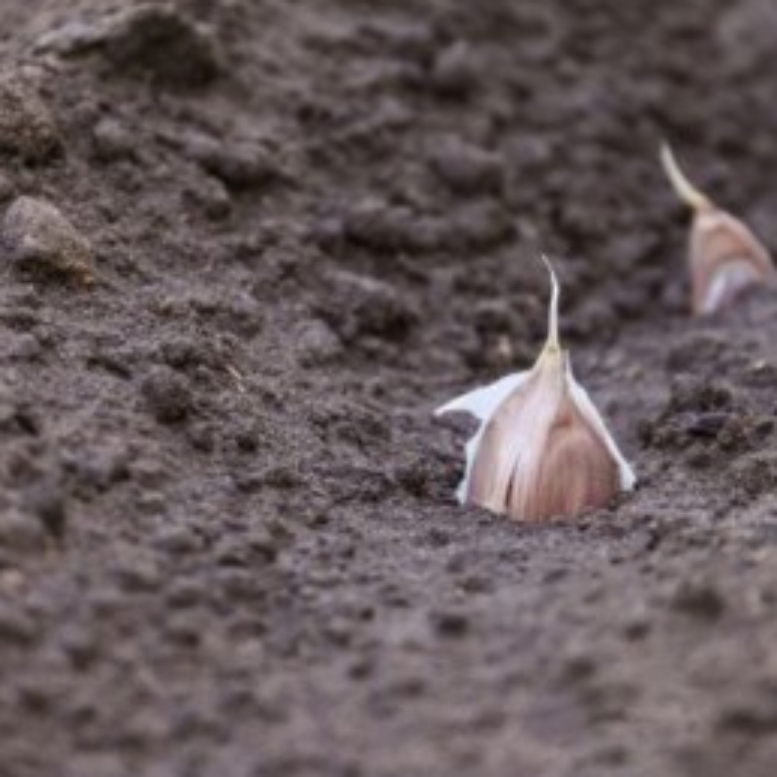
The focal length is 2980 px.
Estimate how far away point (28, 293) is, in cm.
48.8
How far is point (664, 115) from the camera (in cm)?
62.0
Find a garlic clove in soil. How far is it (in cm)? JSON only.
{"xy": [540, 441], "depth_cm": 48.5}
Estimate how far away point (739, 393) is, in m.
0.514
